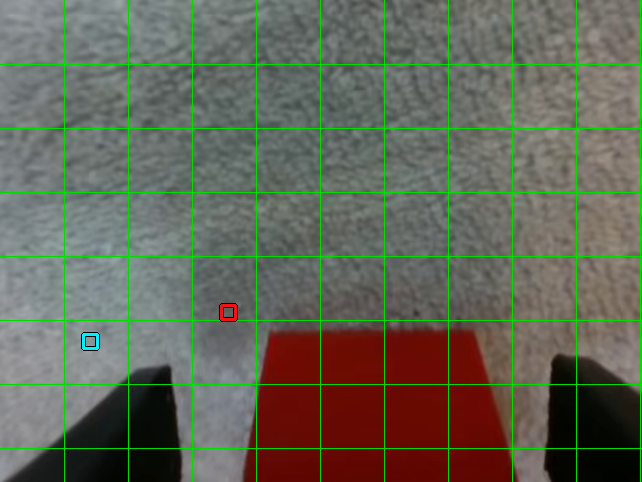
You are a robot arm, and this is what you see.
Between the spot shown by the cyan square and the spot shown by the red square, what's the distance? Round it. Roughly 0.03 metres in a straight line.
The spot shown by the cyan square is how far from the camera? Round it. Somewhere near 0.15 metres.
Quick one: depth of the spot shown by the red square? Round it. Approximately 0.15 metres.
